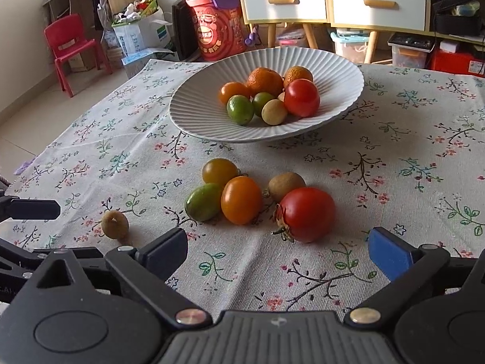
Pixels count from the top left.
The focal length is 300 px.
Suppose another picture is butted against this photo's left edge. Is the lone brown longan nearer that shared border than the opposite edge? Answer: yes
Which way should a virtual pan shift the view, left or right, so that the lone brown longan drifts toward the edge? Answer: right
